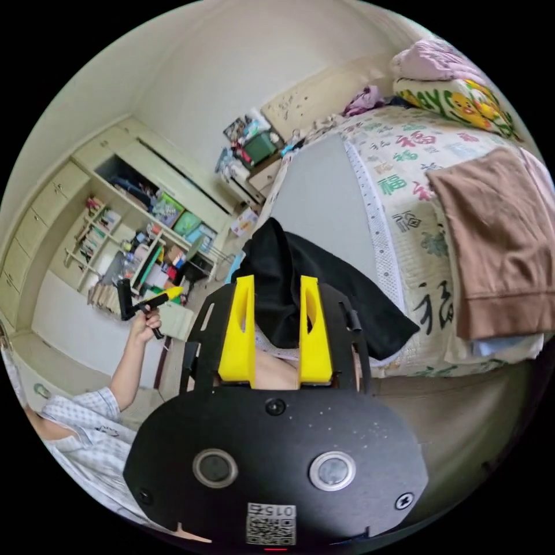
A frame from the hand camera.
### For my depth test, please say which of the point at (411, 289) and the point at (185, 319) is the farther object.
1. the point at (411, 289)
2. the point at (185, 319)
2.

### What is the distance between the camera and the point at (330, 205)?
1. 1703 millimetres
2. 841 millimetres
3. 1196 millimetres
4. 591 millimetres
4.

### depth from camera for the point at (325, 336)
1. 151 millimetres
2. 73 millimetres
2.

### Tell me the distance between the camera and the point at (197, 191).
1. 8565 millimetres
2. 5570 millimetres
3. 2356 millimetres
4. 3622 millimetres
3.

